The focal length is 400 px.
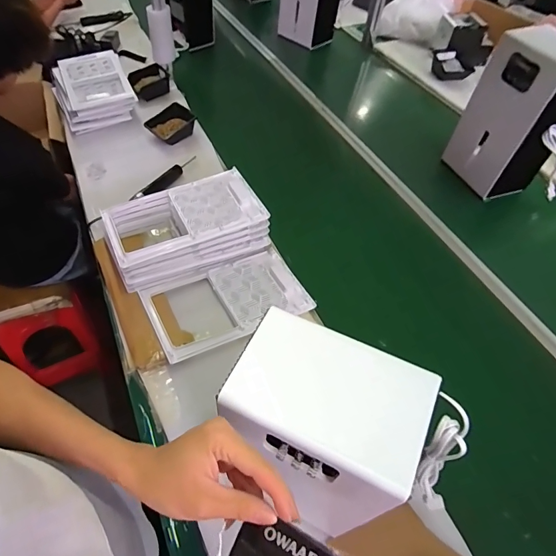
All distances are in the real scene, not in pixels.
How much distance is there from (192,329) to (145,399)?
186 millimetres

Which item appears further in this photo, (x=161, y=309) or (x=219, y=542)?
(x=161, y=309)

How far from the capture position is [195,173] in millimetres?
1216

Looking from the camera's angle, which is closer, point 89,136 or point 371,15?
point 89,136

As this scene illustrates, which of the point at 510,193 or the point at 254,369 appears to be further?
the point at 510,193

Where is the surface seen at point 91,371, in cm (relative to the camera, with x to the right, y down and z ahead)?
(-70.1, 35.1, 138.4)

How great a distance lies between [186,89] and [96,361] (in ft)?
4.076

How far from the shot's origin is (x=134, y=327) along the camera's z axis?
81.4 centimetres

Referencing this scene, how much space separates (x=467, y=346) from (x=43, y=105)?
69.18 inches

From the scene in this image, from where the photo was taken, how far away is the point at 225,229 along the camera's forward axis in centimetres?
88.4

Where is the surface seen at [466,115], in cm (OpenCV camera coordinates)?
(52.4, -45.9, 124.4)

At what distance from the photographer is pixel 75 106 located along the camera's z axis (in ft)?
4.092

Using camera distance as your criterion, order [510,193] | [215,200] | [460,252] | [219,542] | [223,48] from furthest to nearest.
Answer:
[223,48], [510,193], [460,252], [215,200], [219,542]

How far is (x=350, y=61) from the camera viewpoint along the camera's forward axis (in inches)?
78.27

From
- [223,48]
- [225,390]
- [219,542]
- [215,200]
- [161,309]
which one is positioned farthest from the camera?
[223,48]

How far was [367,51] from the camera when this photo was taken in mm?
1921

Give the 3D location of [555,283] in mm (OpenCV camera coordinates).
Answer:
(768, 21, 1233)

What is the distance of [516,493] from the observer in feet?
2.437

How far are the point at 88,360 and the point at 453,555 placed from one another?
1.278 m

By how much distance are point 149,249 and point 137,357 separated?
0.754ft

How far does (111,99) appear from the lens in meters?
1.275

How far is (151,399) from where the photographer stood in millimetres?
744

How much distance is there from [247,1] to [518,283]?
2.032 metres
